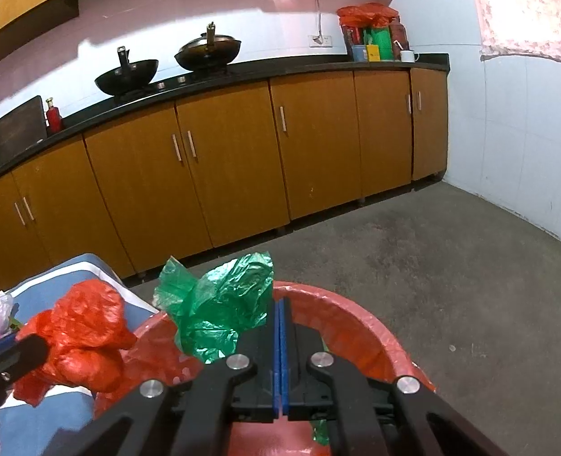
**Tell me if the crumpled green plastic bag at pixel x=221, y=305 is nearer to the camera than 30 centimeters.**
yep

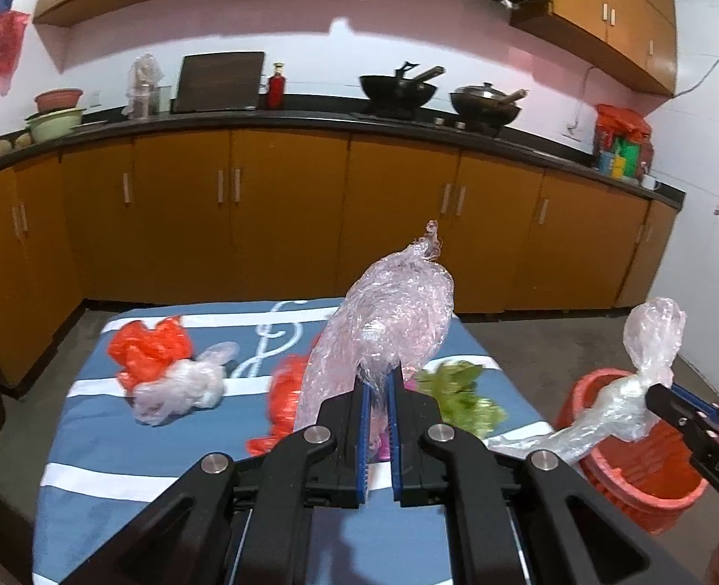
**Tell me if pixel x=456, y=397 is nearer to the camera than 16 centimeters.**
nope

